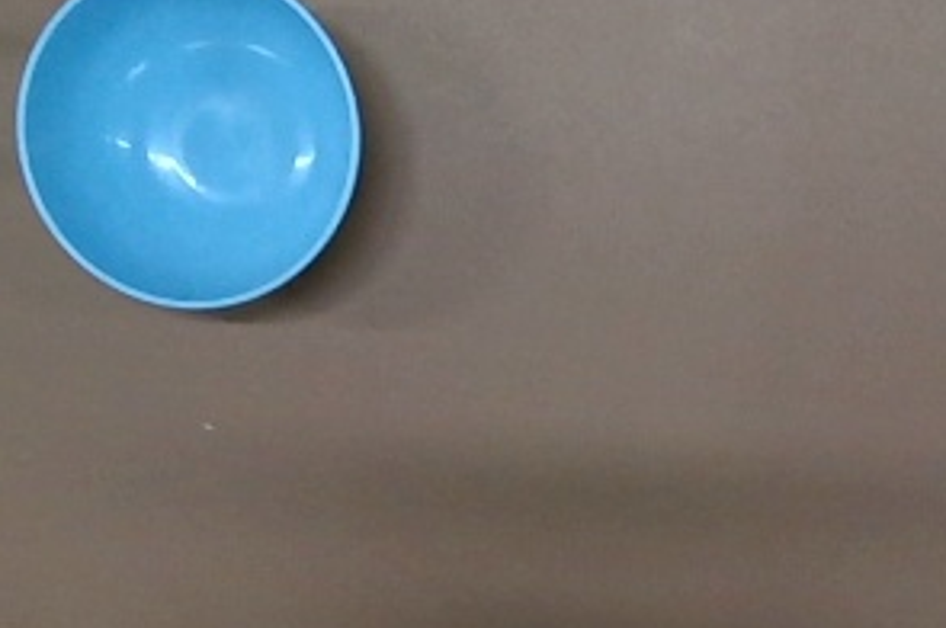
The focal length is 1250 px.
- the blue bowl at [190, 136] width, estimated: 13 centimetres
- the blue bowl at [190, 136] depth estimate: 52 centimetres
